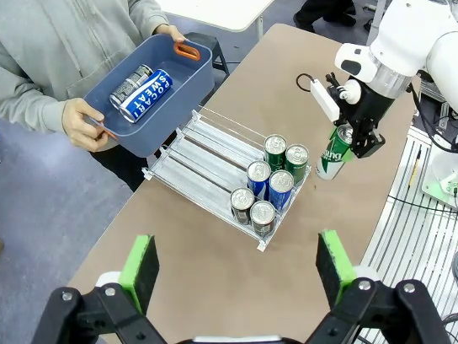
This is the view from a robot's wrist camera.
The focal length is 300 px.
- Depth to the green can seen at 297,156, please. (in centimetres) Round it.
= 65
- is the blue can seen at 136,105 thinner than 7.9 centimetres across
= yep
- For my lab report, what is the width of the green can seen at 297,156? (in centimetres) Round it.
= 5
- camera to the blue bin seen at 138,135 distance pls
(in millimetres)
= 576
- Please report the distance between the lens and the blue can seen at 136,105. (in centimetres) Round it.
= 65
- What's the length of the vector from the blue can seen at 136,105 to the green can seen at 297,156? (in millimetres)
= 372
